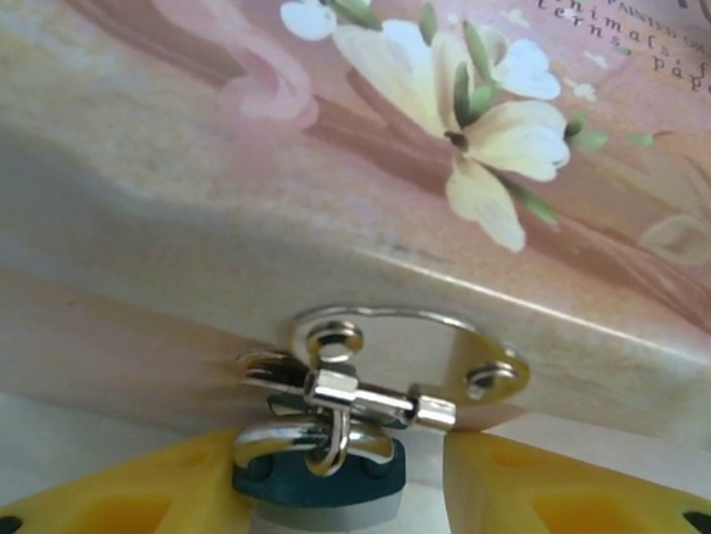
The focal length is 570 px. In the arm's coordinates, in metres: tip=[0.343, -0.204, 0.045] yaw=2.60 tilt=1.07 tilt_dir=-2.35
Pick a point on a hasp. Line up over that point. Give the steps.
Hasp: at (390, 373)
Where the gripper would land: (350, 459)
Gap right in the picture ≈ -0.010 m (as if seen from straight overhead; perspective puts the point's pixel right of the landing spot)
Gap up in the picture ≈ 0.002 m
Picture right, in the arm's axes = (cos(yaw), sin(yaw)) = (cos(2.60), sin(2.60)) = (-0.857, 0.516)
Picture up, in the arm's axes = (-sin(yaw), cos(yaw)) = (-0.516, -0.857)
Move = gap right × picture right + gap up × picture up = -0.010 × (-0.857, 0.516) + 0.002 × (-0.516, -0.857) = (0.008, -0.007) m
Target = tip + move = (0.343, -0.204) + (0.008, -0.007) = (0.351, -0.211) m
Length of the move = √(0.008² + (-0.007)²) = 0.011 m
Already lined up (within 0.02 m)? 0.011 < 0.02, so yes
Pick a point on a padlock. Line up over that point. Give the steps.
Padlock: at (317, 483)
Where the gripper would land: (350, 459)
Gap right in the picture ≈ -0.010 m
Gap up in the picture ≈ -0.006 m
Picture right, in the arm's axes = (cos(yaw), sin(yaw)) = (cos(2.60), sin(2.60)) = (-0.857, 0.516)
Picture up, in the arm's axes = (-sin(yaw), cos(yaw)) = (-0.516, -0.857)
Move = gap right × picture right + gap up × picture up = -0.010 × (-0.857, 0.516) + (-0.006) × (-0.516, -0.857) = (0.012, 0.000) m
Target = tip + move = (0.343, -0.204) + (0.012, 0.000) = (0.355, -0.204) m
Length of the move = √(0.012² + 0.000²) = 0.012 m
Already lined up (within 0.02 m)? 0.012 < 0.02, so yes
